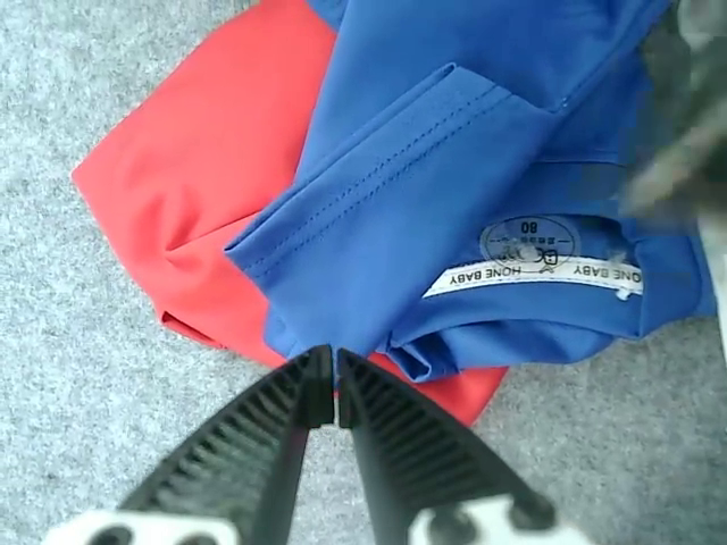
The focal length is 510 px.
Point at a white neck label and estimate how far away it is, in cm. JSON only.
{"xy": [529, 273], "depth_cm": 19.6}
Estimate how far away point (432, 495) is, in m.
0.084
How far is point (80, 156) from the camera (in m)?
0.257
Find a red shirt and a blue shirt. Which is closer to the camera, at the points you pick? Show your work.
Red shirt: pixel (215, 172), depth ~ 20.7 cm
Blue shirt: pixel (454, 172), depth ~ 17.7 cm
Depths: 17.7 < 20.7
Closer to the camera: blue shirt
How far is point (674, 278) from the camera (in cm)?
18.5
